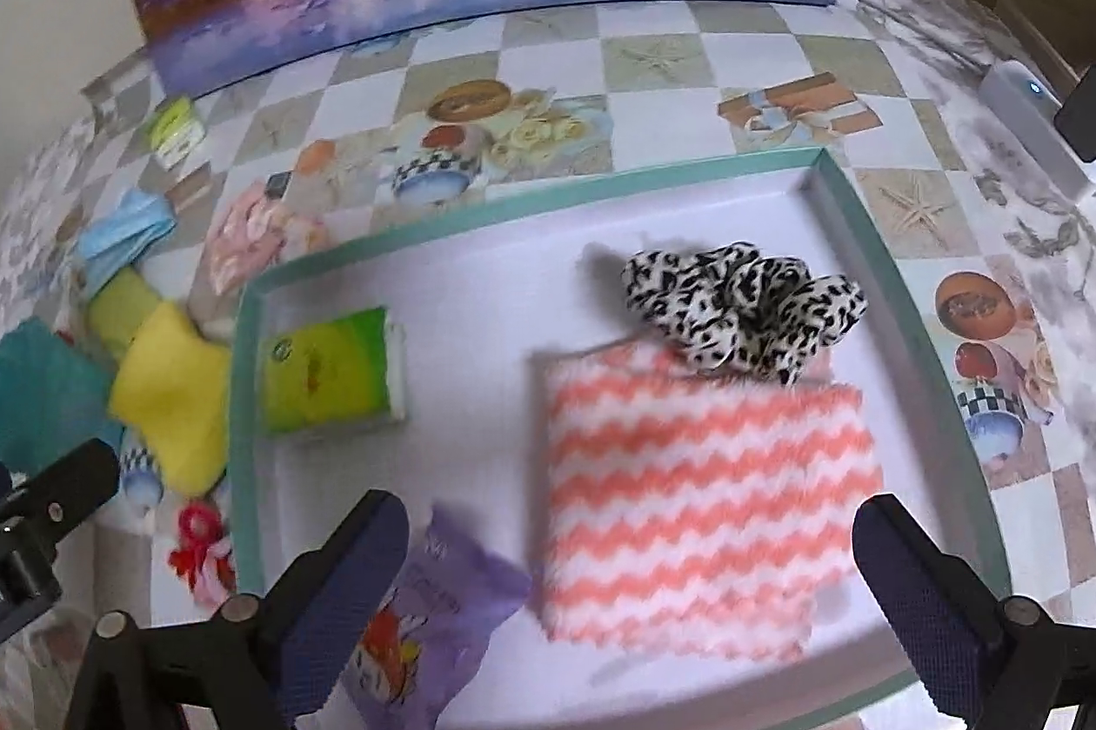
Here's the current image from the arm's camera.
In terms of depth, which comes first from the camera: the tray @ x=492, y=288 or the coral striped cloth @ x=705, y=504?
the coral striped cloth
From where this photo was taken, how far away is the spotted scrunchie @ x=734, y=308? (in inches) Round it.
approximately 8 in
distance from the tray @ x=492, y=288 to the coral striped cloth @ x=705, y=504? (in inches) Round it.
approximately 5 in
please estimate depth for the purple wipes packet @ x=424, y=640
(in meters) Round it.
approximately 0.14 m
